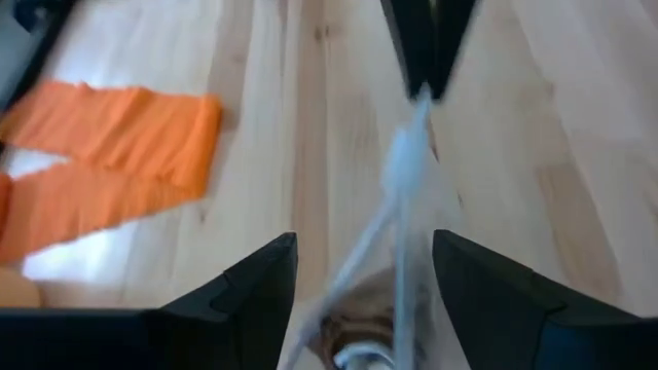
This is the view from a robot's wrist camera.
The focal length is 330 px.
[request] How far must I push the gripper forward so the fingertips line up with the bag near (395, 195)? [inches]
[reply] Around 5 in
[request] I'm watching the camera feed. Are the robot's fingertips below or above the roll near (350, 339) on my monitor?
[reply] Above
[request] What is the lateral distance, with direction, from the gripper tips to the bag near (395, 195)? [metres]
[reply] Right by 0.04 m
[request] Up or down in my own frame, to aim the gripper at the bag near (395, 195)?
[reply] Down
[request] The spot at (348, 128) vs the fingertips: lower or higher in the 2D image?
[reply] Higher
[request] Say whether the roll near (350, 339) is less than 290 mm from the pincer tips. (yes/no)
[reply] Yes
